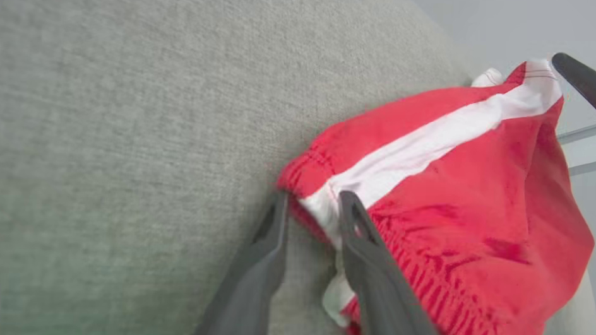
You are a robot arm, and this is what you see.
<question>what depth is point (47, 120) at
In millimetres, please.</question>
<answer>82mm</answer>
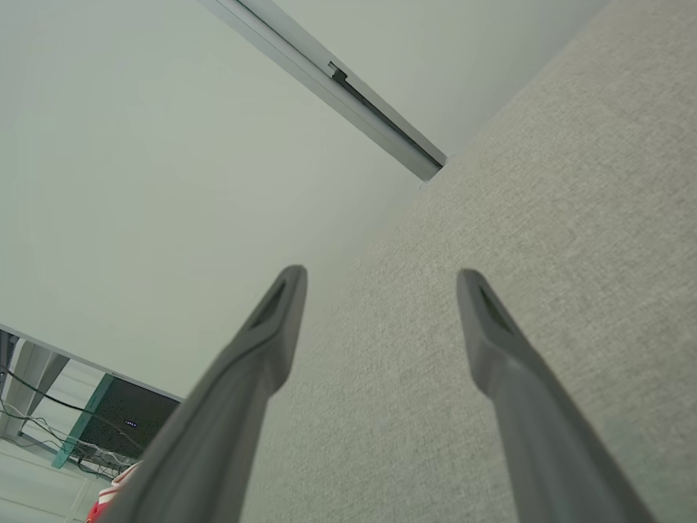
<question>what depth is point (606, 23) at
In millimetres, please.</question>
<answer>281mm</answer>
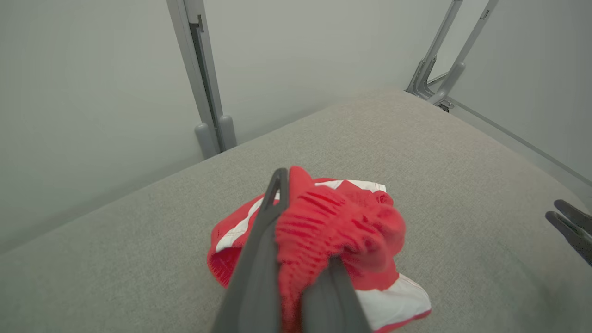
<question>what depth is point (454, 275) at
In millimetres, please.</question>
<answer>270mm</answer>
